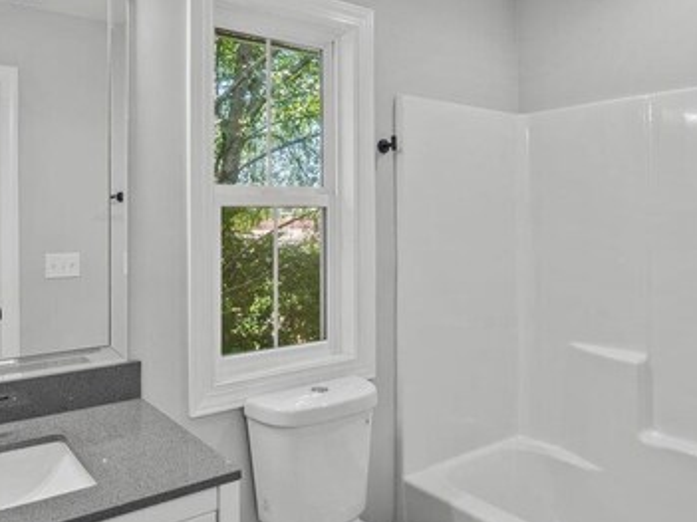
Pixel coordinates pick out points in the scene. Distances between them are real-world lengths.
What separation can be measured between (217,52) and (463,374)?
1.62 meters

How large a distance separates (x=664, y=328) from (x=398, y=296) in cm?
98

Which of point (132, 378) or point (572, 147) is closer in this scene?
point (132, 378)

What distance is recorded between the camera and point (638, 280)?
2.49 m

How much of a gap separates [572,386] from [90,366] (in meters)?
1.95

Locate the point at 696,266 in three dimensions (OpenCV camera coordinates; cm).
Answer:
(123, 1, 235)

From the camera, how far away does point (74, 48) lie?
160 cm

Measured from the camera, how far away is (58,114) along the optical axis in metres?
1.59

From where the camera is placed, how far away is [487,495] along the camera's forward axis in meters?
2.66

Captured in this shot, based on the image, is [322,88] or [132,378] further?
[322,88]

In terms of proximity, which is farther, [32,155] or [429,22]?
[429,22]

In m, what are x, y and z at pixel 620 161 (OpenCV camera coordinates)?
(1.05, -0.40, 2.51)

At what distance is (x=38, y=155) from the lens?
5.12 ft

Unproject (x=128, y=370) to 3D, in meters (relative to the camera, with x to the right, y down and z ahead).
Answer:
(-0.63, 0.31, 1.71)

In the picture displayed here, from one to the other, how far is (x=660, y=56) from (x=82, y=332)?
7.77ft

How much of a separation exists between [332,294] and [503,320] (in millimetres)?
878

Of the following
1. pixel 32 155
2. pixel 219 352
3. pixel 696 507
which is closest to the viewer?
pixel 32 155

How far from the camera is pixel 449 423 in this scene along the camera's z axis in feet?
8.50

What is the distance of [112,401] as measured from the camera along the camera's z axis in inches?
66.3

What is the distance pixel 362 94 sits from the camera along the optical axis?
2.25 meters

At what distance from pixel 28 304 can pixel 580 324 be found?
6.94 ft

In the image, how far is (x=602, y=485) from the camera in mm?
2593

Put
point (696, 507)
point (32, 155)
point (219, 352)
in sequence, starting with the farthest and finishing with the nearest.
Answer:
point (696, 507), point (219, 352), point (32, 155)
